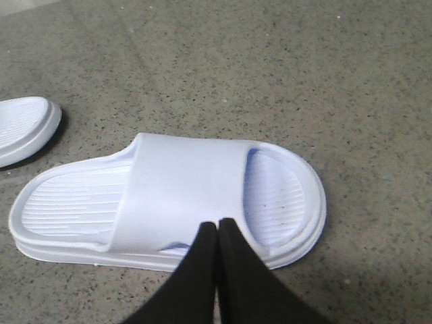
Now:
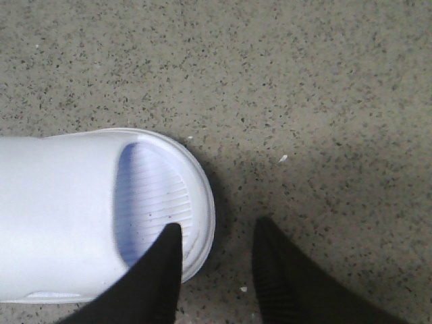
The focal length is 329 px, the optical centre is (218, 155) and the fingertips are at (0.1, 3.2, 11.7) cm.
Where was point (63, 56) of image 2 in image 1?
[198, 93]
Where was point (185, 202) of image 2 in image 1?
[297, 195]
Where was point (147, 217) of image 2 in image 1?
[262, 208]
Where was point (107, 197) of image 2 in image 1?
[239, 177]
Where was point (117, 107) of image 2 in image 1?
[238, 129]
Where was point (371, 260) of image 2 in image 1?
out of view
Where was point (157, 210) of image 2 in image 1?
[271, 203]
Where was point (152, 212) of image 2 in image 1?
[266, 204]
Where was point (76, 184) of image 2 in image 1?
[216, 167]
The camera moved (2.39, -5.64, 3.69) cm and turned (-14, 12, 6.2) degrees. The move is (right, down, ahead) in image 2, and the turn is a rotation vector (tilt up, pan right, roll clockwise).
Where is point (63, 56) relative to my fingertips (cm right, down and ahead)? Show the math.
Same point in image 1: (198, 93)
Lens distortion: small
With the camera's turn undone = (198, 93) rotated by (14, -12, -6.2) degrees = (110, 6)
Shift in y = 6 - 56 = -50 px
Pixels from centre = 6 - 155 = -149 px
Depth = (focal length * move down - pixels from centre * move ahead) / shift = (329 * (-5.64) - (-149) * 3.69) / (-50) = (-1855.56 - (-549.81)) / (-50) = -1305.75 / (-50) = 26.1 cm
Right of the camera ≈ -12.2 cm
Down from the camera ≈ -7.8 cm
Offset = (right, down, depth) - fingertips = (-12.2, -7.8, 26.1) - (0.1, 3.2, 11.7) = (-12.3, -11.0, 14.4) cm
Is that point where the fingertips would close? no
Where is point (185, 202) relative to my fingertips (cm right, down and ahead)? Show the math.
Same point in image 1: (297, 195)
Lens distortion: small
With the camera's turn undone = (297, 195) rotated by (14, -12, -6.2) degrees = (226, 109)
Shift in y = 109 - 202 = -93 px
Pixels from centre = 109 - 155 = -46 px
Depth = (focal length * move down - pixels from centre * move ahead) / shift = (329 * (-5.64) - (-46) * 3.69) / (-93) = (-1855.56 - (-169.74)) / (-93) = -1685.82 / (-93) = 18.1 cm
Right of the camera = (x - centre x) * depth / focal length = (185 - 218) * 18.1 / 329 = -1.8 cm
Down from the camera = (y - centre y) * depth / focal length = (202 - 155) * 18.1 / 329 = 2.6 cm
Offset = (right, down, depth) - fingertips = (-1.8, 2.6, 18.1) - (0.1, 3.2, 11.7) = (-1.9, -0.6, 6.4) cm
Is that point where the fingertips would close? no
